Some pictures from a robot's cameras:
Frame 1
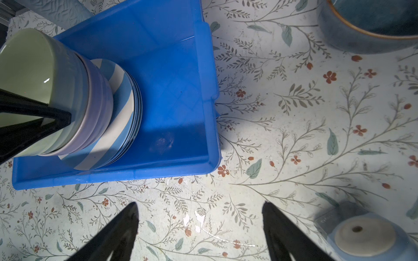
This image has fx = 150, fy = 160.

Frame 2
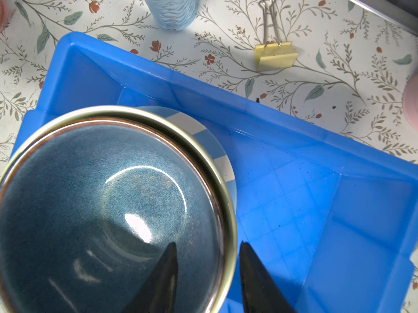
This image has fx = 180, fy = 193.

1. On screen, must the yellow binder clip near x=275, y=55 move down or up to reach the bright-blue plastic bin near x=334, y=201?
down
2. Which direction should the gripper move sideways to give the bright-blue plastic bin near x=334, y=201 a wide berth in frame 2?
left
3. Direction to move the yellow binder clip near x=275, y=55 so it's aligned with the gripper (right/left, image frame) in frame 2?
left
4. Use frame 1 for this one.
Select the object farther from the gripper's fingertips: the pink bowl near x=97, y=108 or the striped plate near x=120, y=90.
striped plate
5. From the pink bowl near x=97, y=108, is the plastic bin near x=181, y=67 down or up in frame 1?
up
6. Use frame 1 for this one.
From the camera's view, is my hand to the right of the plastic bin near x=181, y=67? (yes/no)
yes
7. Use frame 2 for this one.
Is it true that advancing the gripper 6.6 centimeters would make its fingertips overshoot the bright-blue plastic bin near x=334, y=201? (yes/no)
no
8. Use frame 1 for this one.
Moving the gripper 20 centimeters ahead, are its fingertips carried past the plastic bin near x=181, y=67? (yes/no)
no
